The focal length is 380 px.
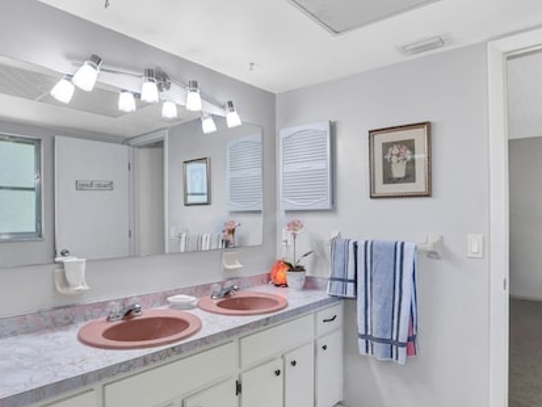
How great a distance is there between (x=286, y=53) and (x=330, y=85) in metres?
0.52

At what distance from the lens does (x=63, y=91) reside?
1.71m

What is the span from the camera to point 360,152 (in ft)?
7.86

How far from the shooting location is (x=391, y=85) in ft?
7.45

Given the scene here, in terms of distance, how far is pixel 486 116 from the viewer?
75.5 inches

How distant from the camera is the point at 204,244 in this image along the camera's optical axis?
2276 mm

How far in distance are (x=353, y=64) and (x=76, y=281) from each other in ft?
6.23

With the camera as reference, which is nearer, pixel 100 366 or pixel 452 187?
pixel 100 366

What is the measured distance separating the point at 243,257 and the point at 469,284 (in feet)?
4.48

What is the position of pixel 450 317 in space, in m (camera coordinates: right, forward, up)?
(0.99, 2.01, -0.63)

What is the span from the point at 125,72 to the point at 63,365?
53.8 inches

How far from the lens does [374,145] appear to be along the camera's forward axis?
2.32 m

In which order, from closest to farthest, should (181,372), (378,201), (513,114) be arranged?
1. (181,372)
2. (378,201)
3. (513,114)

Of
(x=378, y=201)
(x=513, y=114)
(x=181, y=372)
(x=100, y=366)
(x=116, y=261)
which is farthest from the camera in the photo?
(x=513, y=114)

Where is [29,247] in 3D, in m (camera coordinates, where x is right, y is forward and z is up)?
(-1.00, 1.60, -0.19)

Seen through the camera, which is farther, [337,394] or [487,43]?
[337,394]

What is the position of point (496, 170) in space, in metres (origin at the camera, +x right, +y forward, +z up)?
(1.15, 1.87, 0.17)

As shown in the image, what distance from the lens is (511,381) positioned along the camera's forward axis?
2.84 meters

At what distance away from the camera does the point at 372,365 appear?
229 centimetres

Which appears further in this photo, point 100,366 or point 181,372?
point 181,372

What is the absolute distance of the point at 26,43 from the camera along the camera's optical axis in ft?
5.39

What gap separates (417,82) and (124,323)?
6.58ft

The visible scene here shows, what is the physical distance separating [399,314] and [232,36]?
5.67ft
